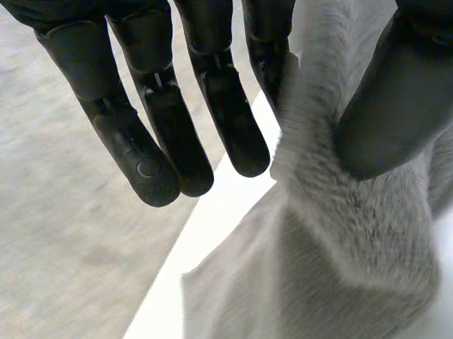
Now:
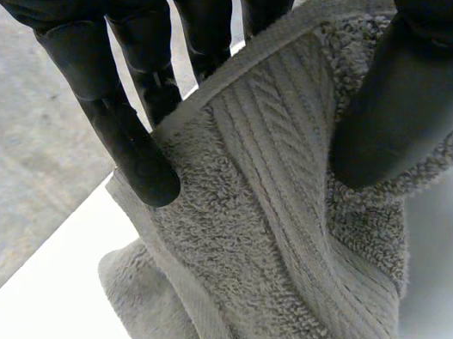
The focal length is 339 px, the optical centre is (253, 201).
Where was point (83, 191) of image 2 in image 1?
[151, 274]
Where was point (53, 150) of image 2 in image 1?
[111, 240]
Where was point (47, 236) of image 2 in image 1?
[124, 333]
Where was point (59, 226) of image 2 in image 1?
[134, 319]
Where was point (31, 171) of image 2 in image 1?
[94, 267]
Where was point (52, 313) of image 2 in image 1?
out of view
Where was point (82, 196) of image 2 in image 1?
[150, 281]
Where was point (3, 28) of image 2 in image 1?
[43, 136]
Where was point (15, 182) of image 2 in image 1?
[81, 283]
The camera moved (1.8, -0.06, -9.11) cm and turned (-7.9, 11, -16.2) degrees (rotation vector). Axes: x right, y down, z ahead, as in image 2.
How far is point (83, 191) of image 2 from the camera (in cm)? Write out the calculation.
Same point in image 1: (151, 274)
Lens distortion: small
With the camera's turn undone = (151, 274) rotated by (7.9, -11, 16.2) degrees = (66, 188)
Parallax in x = 66 - 83 = -17 px
Pixels from centre = 66 - 253 = -187 px
Depth = (focal length * move right - pixels from centre * move ahead) / parallax = (339 * 1.8 - (-187) * (-9.11)) / (-17) = (610.2 - 1703.57) / (-17) = -1093.37 / (-17) = 64.3 cm
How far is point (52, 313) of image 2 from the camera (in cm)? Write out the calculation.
Same point in image 1: out of view, so can't triangulate
Depth ~ 42.0 cm
